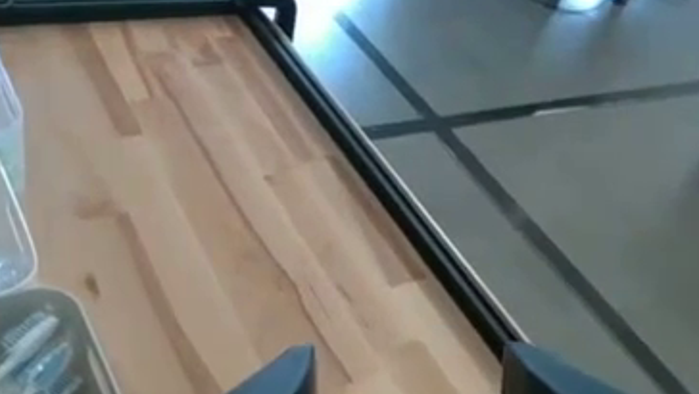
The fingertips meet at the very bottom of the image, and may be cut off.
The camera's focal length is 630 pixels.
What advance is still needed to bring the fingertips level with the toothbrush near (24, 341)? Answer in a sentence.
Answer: The gripper's remaining advance to be level with the toothbrush near (24, 341) is 8.7 inches.
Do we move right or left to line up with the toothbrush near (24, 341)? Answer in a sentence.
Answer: Compared with the jaws, the toothbrush near (24, 341) is off to the left.
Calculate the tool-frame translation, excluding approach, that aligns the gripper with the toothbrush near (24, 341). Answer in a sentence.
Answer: In the gripper frame, pointing the fingers straight at the toothbrush near (24, 341) calls for a shift of 8.0 inches left and 4.2 inches down.
